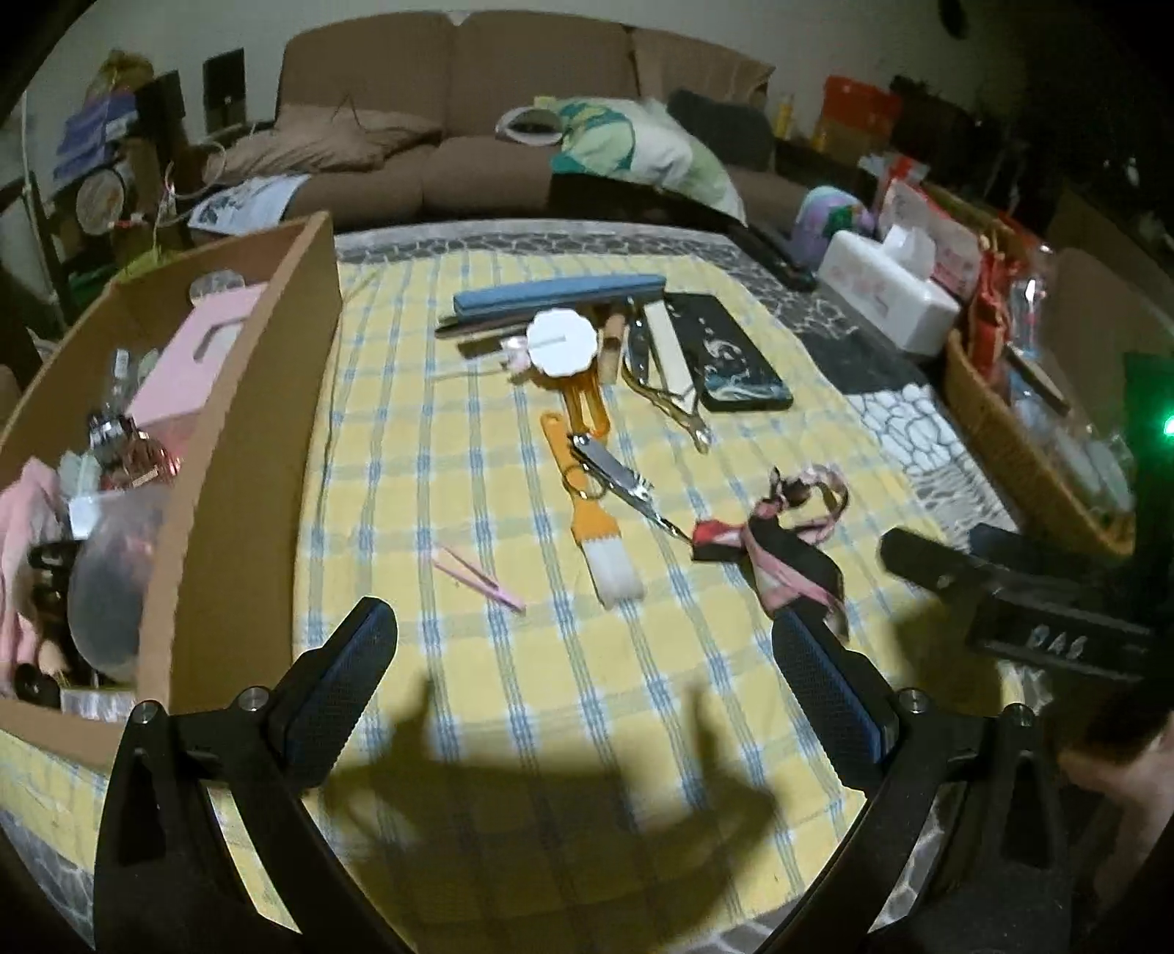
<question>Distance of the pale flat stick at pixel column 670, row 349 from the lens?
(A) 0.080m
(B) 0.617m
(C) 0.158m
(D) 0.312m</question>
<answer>D</answer>
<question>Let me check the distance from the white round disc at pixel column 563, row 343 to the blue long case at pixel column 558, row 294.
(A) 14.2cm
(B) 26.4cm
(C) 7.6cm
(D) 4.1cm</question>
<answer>D</answer>
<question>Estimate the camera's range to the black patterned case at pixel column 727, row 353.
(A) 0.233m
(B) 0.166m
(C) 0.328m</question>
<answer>C</answer>
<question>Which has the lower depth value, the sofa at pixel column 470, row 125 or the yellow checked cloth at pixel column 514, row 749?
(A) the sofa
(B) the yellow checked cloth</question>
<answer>B</answer>
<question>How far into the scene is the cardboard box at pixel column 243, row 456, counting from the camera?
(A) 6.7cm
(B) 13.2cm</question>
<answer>B</answer>
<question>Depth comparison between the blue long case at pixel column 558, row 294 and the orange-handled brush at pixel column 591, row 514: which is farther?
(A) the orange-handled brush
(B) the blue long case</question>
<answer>B</answer>
